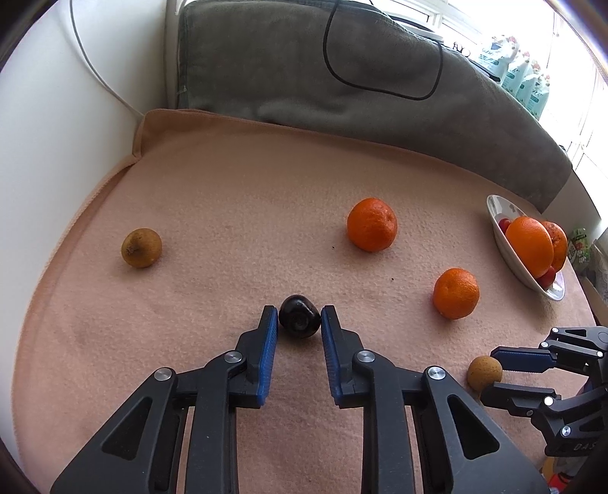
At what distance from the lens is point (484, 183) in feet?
1.01

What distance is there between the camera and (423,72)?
0.20 m

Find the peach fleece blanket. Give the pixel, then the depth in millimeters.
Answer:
[228,213], 180 millimeters

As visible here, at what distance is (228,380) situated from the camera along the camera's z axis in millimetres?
69

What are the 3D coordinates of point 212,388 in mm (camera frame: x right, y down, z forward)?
(-28, 43, 62)

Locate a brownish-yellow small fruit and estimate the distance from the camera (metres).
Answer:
(141,248), 0.126 metres

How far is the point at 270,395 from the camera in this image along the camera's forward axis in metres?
0.10

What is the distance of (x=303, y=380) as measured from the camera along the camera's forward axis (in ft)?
0.36

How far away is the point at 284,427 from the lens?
0.300 feet

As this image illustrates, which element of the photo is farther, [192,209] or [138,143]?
[138,143]

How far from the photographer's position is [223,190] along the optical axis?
7.74 inches

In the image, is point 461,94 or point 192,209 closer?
point 192,209

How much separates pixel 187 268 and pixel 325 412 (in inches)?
4.80

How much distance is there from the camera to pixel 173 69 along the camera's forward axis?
20.7 cm

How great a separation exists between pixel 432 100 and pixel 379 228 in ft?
0.75

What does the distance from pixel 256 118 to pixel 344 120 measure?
116 millimetres

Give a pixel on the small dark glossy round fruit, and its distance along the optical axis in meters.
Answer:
[298,316], 0.118 meters

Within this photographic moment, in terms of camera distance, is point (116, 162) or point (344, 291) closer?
point (344, 291)

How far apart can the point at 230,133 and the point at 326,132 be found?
4.89 inches

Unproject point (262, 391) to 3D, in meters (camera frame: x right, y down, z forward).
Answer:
(-0.013, 0.047, 0.068)
